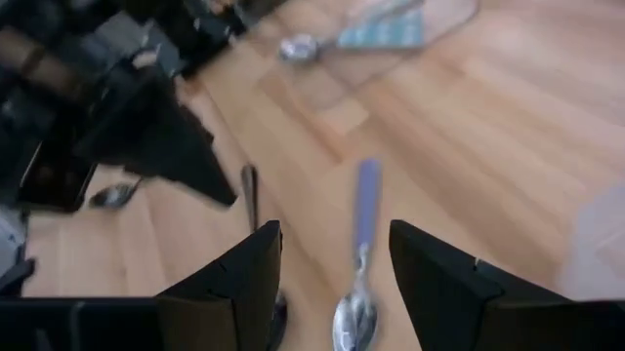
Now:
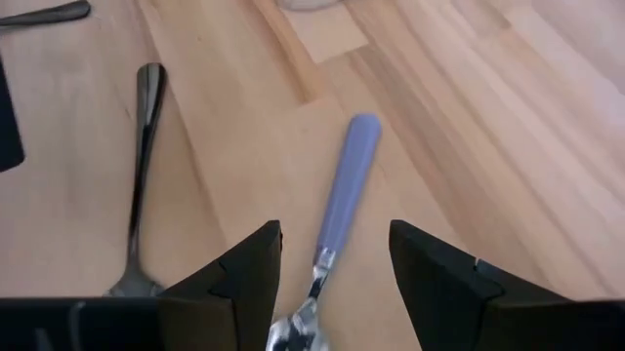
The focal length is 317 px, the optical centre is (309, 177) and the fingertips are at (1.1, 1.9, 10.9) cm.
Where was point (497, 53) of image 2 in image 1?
[459, 96]
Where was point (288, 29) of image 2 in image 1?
[320, 120]
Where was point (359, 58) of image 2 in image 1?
[366, 124]
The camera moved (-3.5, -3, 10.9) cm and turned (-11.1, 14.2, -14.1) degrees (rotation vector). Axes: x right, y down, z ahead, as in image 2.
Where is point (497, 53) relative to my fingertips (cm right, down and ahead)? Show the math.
Match in image 1: (459, 96)
Lens distortion: small
With the camera's turn undone = (459, 96) rotated by (11.1, -14.2, 14.1) degrees = (399, 67)
Shift in x = 399 - 497 = -98 px
Pixels from centre = 399 - 309 = 90 px
Depth = (focal length × move right - pixels from centre × move ahead) / shift = (317 × (-3.5) - 90 × 10.9) / (-98) = (-1109.5 - 981) / (-98) = -2090.5 / (-98) = 21.3 cm
Right of the camera ≈ 12.8 cm
Down from the camera ≈ -8.4 cm
From the fingertips = (right, down, depth) - fingertips = (12.8, -8.4, 21.3) - (1.1, 1.9, 10.9) = (11.7, -10.3, 10.4) cm
If I closed now, would that point be between the fingertips? no
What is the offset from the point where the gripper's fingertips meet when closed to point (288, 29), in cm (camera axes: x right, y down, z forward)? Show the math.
Match in image 1: (320, 120)
Lens distortion: small
With the camera's turn undone = (320, 120) rotated by (11.1, -14.2, 14.1) degrees = (262, 47)
Shift in x = 262 - 288 = -26 px
Pixels from centre = 262 - 309 = -47 px
Depth = (focal length × move right - pixels from centre × move ahead) / shift = (317 × (-3.5) - (-47) × 10.9) / (-26) = (-1109.5 - (-512.3)) / (-26) = -597.2 / (-26) = 23.0 cm
Right of the camera = (x - centre x) × depth / focal length = (288 - 309) × 23.0 / 317 = -1.5 cm
Down from the camera = (y - centre y) × depth / focal length = (29 - 177) × 23.0 / 317 = -10.7 cm
From the fingertips = (right, down, depth) - fingertips = (-1.5, -10.7, 23.0) - (1.1, 1.9, 10.9) = (-2.6, -12.6, 12.1) cm
If I closed now, would that point be between the fingertips? no
